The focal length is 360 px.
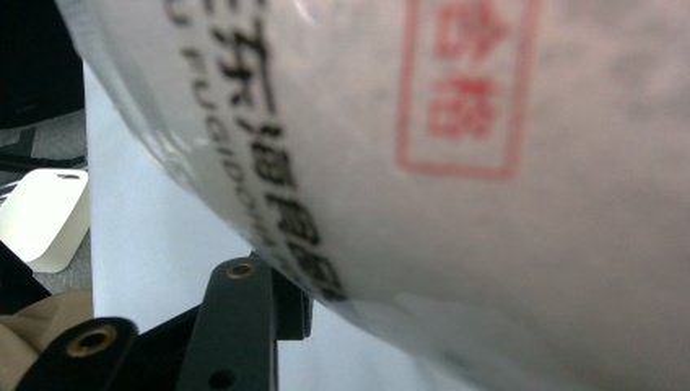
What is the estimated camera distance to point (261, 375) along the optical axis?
58 millimetres

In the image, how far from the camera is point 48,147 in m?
1.131

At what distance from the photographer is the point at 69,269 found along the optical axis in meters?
0.943

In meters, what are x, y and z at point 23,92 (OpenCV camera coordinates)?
(-0.916, -0.294, 1.004)

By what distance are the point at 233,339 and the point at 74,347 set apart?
29mm

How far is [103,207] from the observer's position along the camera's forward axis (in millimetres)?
180

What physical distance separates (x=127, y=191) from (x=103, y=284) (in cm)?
5.0

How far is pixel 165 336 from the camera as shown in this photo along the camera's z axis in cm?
7.4

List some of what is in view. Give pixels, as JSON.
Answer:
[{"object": "pouch", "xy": [454, 147]}]

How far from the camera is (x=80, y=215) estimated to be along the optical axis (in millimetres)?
962

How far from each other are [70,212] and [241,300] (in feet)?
3.621

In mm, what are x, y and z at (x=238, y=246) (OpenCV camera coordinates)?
(-48, 23, 161)

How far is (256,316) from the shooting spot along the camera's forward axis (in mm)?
71

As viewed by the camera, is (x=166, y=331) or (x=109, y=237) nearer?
(x=166, y=331)

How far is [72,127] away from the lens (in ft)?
3.805

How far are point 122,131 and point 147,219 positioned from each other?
71mm

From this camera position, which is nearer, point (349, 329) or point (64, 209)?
point (349, 329)

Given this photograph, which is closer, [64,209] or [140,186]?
[140,186]
